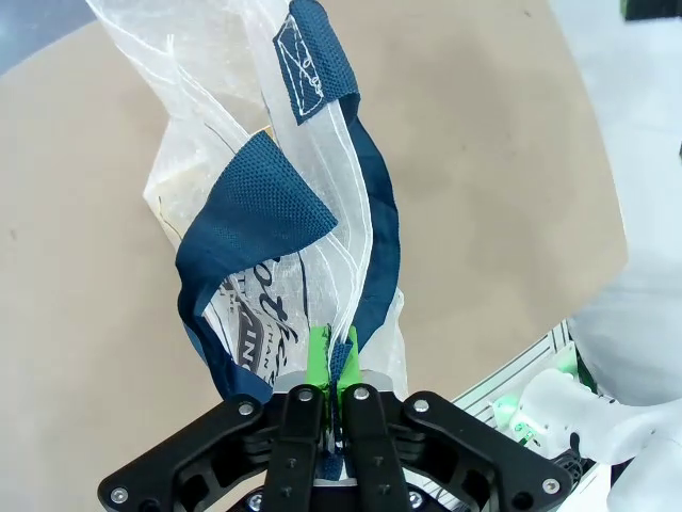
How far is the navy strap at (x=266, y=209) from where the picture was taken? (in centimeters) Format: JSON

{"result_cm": 13.0}

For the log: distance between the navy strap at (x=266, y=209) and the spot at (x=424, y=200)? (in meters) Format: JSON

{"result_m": 0.334}

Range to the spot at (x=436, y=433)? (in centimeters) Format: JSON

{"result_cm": 9.3}

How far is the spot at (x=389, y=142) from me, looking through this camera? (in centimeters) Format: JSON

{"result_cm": 41.7}

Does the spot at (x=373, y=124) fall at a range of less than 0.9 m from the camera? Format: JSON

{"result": true}

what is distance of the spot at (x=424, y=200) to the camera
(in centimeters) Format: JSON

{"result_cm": 43.6}

